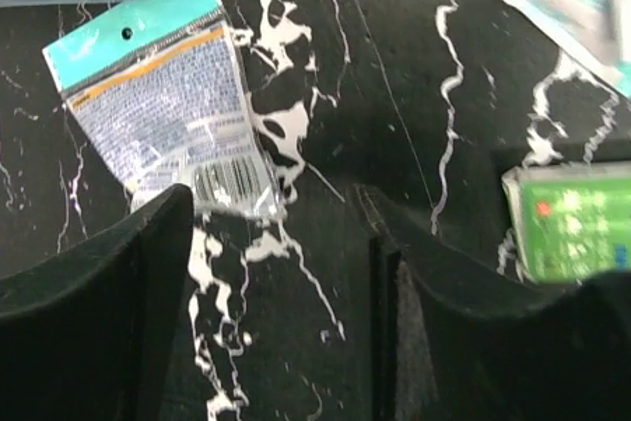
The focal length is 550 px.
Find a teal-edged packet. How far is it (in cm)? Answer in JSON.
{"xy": [149, 77], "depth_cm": 20.9}
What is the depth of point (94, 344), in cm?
7.0
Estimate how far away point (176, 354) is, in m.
0.250
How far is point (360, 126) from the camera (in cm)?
19.8
